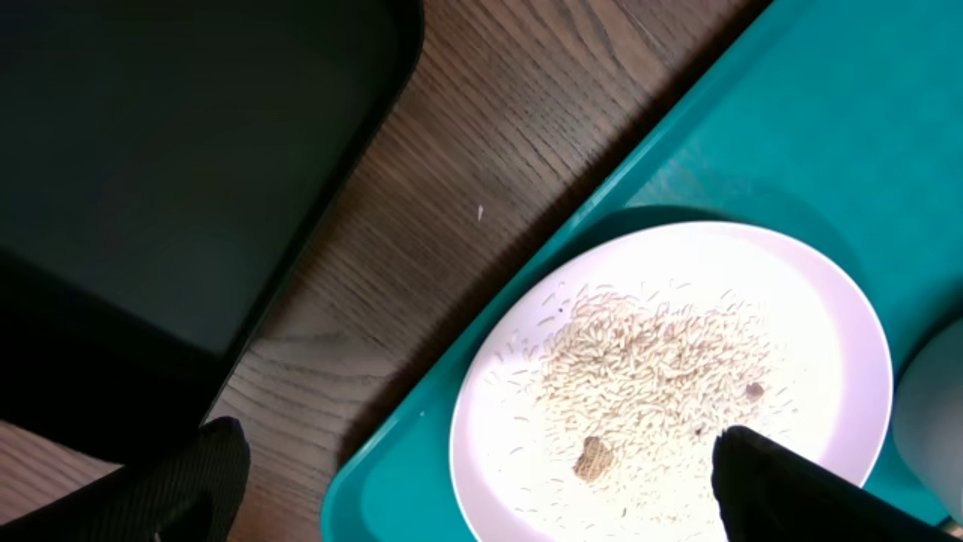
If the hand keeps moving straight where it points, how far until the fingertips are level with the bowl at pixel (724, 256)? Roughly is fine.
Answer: 11 centimetres
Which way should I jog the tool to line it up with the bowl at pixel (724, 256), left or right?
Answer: Right
